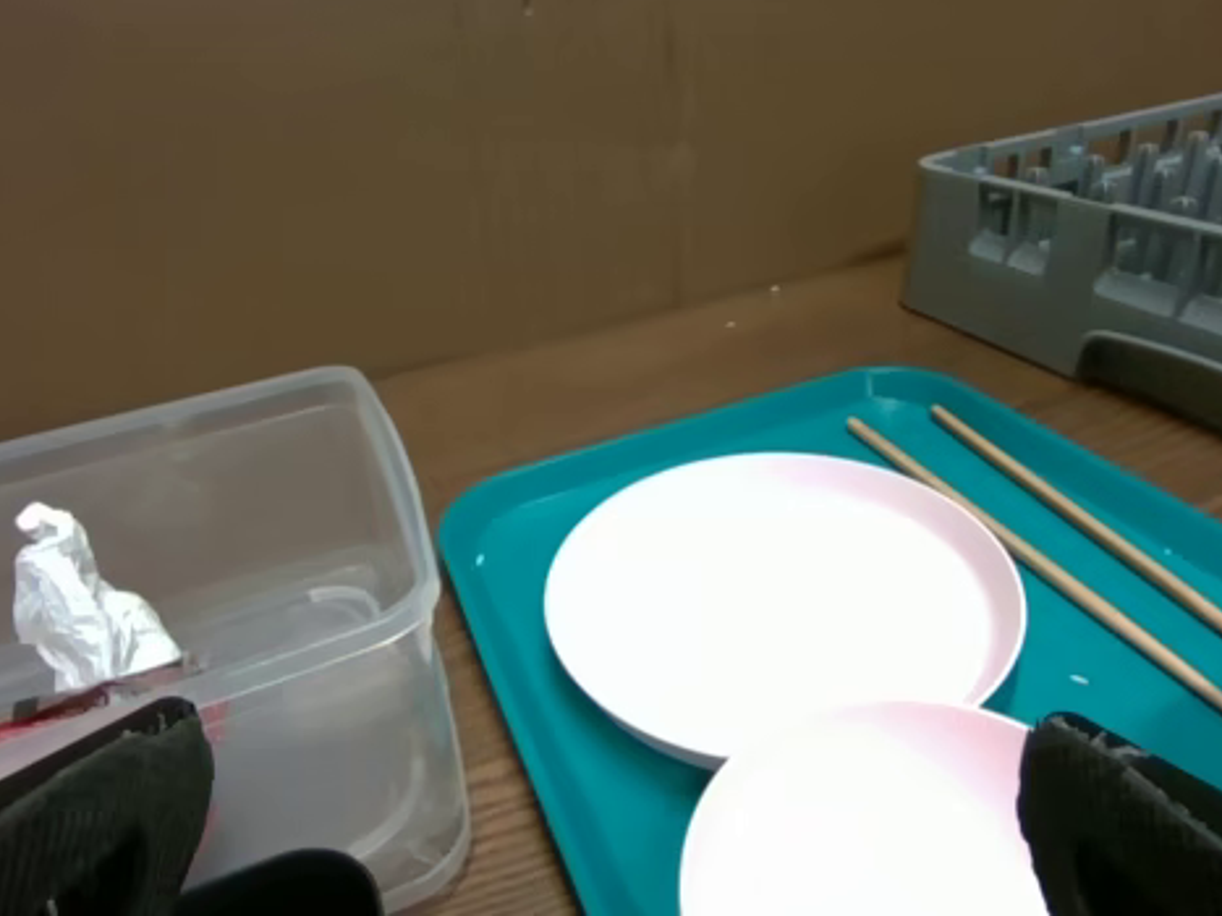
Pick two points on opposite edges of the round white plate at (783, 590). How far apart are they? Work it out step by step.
Physical span ≈ 18.4 cm
Opposite edges: (555, 650), (998, 544)
Span in the image = √((998 - 555)² + (650 - 544)²) = 456 px
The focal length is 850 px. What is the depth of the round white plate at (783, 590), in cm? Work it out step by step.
Depth = focal length · physical span / span in the image = 850 · 18.4 / 456 = 34.3 cm
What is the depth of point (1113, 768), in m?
0.08
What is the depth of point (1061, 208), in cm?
48.7
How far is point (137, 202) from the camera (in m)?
0.51
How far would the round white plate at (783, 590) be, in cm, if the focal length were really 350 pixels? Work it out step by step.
Depth = focal length · physical span / span in the image = 350 · 18.4 / 456 = 14.1 cm
